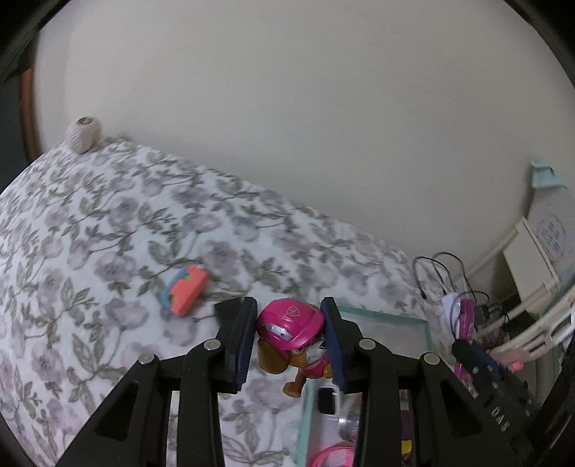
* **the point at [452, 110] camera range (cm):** 27.7
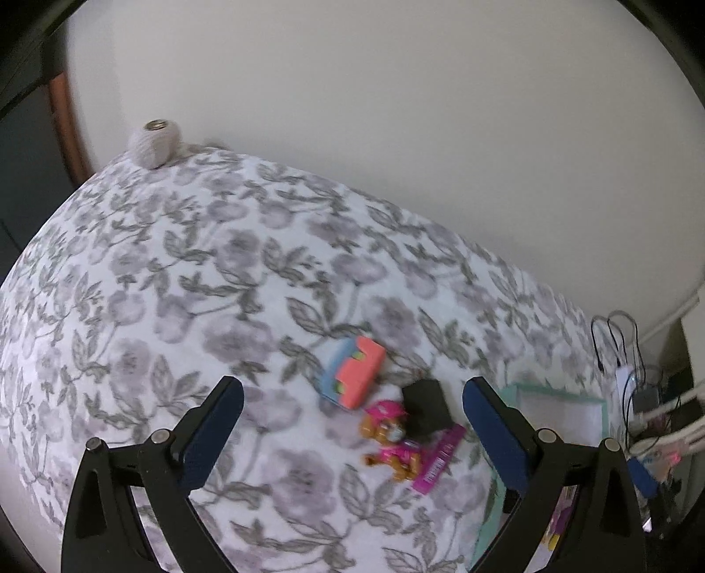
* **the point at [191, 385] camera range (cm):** 22.4
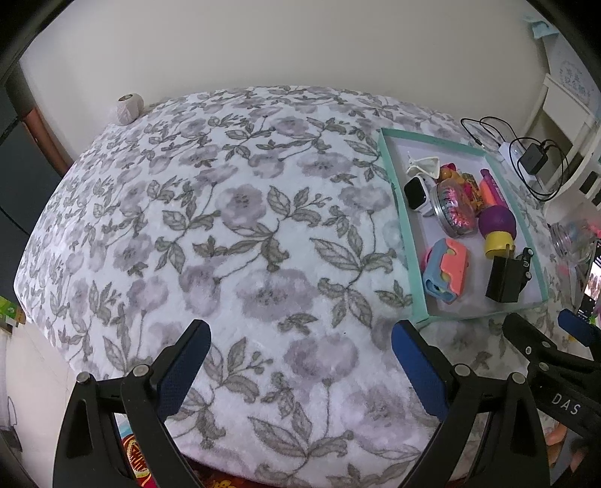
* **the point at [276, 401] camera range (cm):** 18.3
